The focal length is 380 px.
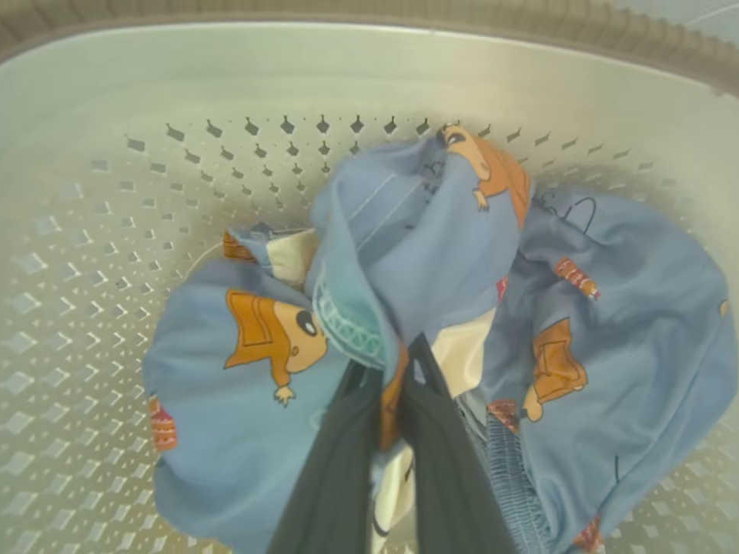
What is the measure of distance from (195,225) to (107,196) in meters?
0.038

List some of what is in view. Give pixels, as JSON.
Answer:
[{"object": "cream perforated plastic basket", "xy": [143, 93]}, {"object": "blue cartoon-print fabric clothes", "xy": [412, 255]}]

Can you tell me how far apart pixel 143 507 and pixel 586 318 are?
20.1 centimetres

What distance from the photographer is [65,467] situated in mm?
131

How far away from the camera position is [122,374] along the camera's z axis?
6.09 inches

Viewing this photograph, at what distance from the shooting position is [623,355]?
146mm

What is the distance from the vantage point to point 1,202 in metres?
0.098

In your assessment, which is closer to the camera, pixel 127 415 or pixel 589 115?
pixel 589 115

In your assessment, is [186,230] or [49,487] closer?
[49,487]

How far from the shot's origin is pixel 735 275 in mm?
136

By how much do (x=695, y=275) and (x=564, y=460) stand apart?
9.3cm

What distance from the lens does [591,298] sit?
0.486 feet

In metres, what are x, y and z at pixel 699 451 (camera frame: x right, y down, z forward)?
(0.151, 0.081, 0.159)

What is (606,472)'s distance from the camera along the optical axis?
0.149 metres

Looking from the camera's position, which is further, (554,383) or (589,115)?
(554,383)

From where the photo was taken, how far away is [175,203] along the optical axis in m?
0.148

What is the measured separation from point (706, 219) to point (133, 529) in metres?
0.256

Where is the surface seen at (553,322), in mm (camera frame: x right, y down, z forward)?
(79, 20, 159)
